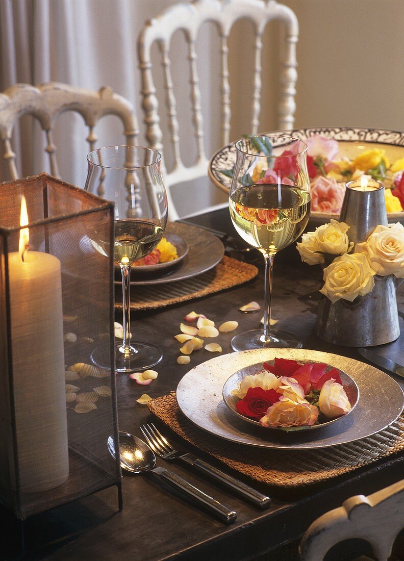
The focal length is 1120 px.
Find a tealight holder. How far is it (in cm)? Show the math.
Location: (381, 299)
Edge pixels: (359, 345), (368, 180)
Size in the image = sqrt((368 - 359)^2 + (345 - 180)^2) = 165 px
Physical size: about 19.9 cm
Depth = focal length * physical size / size in the image = 1120 * 19.9 / 165 = 135.1 cm
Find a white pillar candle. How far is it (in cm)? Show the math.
Location: (39, 369)
Edge pixels: (33, 251), (42, 490)
Size in the image = sqrt((42 - 33)^2 + (490 - 251)^2) = 239 px
Physical size: about 20.7 cm
Depth = focal length * physical size / size in the image = 1120 * 20.7 / 239 = 97.0 cm
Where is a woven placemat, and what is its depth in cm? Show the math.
Location: (189, 285)
Edge pixels: (115, 306), (256, 268)
Size in the image = sqrt((256 - 115)^2 + (306 - 268)^2) = 146 px
Physical size: about 19.7 cm
Depth = focal length * physical size / size in the image = 1120 * 19.7 / 146 = 151.1 cm
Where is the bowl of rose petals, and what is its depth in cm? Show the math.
Location: (291, 394)
Edge pixels: (223, 394), (358, 396)
Size in the image = sqrt((358 - 223)^2 + (396 - 394)^2) = 135 px
Physical size: about 13.7 cm
Depth = focal length * physical size / size in the image = 1120 * 13.7 / 135 = 113.7 cm
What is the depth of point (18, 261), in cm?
94.0
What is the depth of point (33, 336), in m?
0.957
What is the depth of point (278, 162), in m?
1.288
